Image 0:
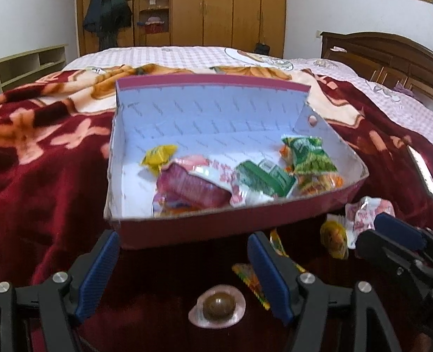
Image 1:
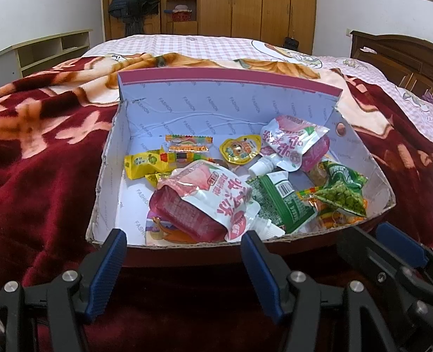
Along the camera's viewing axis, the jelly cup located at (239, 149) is 22.8 cm out.
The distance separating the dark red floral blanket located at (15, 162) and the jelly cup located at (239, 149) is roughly 29.1 cm.
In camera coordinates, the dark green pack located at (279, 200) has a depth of 17.5 cm.
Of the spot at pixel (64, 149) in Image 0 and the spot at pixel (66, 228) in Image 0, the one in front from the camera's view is the spot at pixel (66, 228) in Image 0.
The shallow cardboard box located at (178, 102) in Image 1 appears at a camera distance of 22.7 cm.
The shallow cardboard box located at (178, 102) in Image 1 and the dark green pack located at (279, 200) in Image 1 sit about 14.9 cm from each other.
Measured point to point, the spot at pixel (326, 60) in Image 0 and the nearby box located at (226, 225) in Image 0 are 173.9 cm apart.
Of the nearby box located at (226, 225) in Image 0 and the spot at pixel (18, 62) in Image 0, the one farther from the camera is the spot at pixel (18, 62) in Image 0.
